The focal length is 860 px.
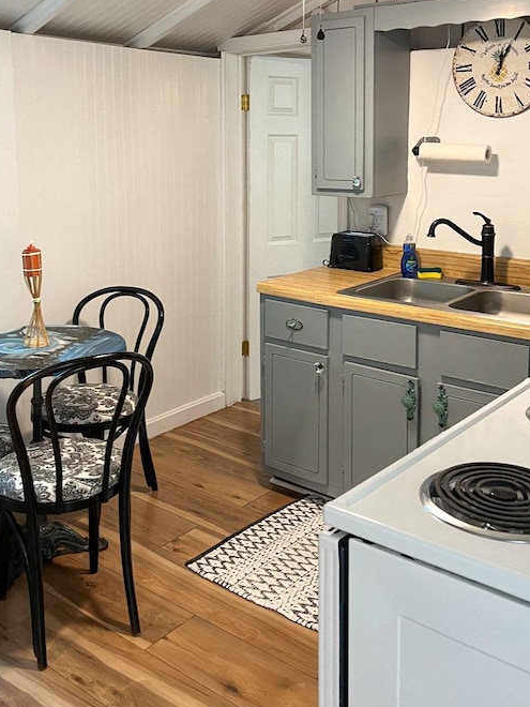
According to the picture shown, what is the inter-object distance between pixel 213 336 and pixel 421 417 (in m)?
1.80

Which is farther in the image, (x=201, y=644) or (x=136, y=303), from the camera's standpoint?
(x=136, y=303)

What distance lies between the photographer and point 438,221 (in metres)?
3.57

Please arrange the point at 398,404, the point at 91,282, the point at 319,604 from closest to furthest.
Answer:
the point at 319,604 → the point at 398,404 → the point at 91,282

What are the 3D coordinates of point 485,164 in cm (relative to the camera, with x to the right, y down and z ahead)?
(96, -82, 370)

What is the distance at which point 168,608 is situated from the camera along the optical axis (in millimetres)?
2959

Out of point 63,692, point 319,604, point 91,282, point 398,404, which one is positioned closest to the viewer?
point 319,604

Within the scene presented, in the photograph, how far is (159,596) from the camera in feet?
9.97

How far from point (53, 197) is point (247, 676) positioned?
224 cm

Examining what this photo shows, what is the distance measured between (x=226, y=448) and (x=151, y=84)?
6.06 feet

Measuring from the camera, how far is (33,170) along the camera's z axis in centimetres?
372

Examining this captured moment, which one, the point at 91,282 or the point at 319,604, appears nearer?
the point at 319,604

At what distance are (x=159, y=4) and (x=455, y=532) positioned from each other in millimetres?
3197

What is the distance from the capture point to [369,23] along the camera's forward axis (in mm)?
3549

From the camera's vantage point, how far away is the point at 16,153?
363 cm

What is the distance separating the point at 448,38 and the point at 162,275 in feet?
5.93

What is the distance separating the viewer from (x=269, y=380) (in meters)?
3.80

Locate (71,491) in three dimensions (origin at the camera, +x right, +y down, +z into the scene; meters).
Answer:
(-0.60, 0.42, 2.67)

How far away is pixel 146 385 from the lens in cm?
269

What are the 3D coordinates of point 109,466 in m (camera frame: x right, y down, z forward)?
(-0.48, 0.35, 2.70)

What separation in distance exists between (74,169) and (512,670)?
320 cm

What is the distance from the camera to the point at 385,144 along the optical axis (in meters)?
3.75

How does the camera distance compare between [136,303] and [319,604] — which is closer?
[319,604]
